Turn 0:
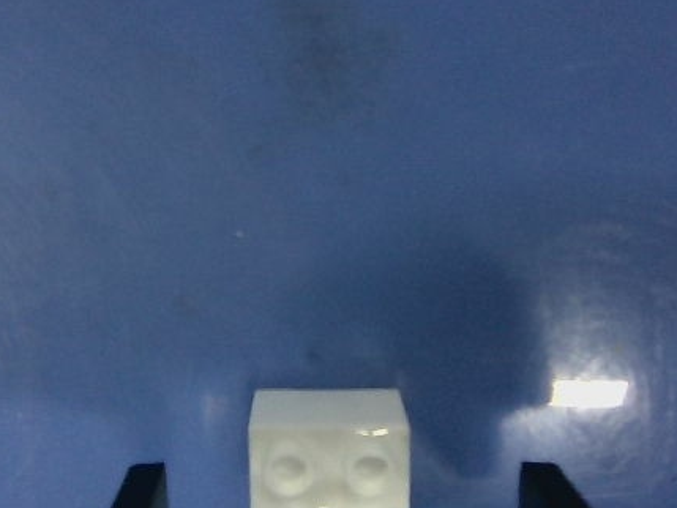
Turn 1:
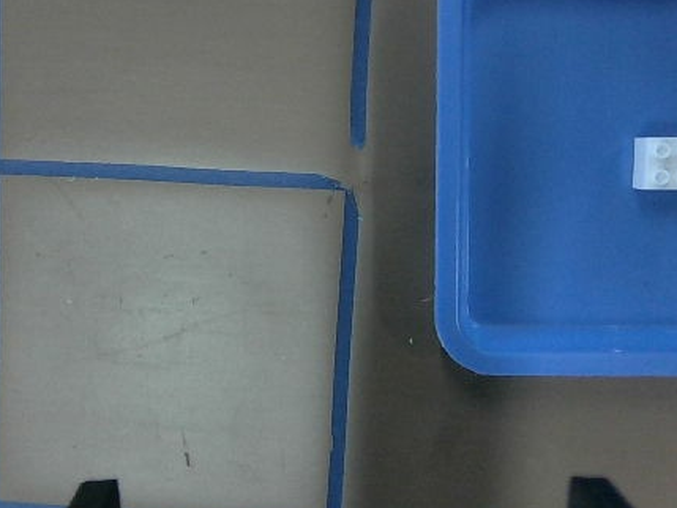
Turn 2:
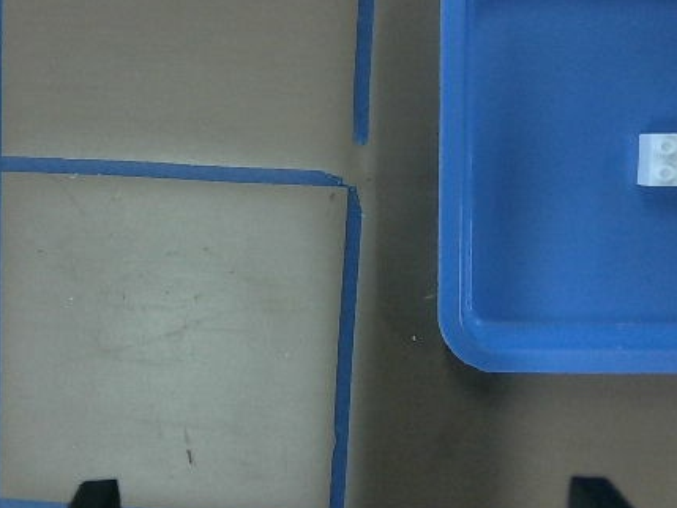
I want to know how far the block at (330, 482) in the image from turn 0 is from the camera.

0.156 m

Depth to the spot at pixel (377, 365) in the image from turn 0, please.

0.172 m

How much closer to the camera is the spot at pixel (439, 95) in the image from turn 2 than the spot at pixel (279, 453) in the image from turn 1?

0.068 m

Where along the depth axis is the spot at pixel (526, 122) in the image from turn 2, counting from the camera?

0.470 m

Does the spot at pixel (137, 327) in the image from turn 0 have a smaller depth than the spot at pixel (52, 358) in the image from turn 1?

Yes

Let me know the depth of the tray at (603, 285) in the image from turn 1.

0.489 m

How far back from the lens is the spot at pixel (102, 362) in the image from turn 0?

0.169 m

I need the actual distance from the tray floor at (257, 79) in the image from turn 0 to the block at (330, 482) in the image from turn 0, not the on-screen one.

0.087 m

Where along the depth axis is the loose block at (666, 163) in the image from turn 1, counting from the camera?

0.457 m

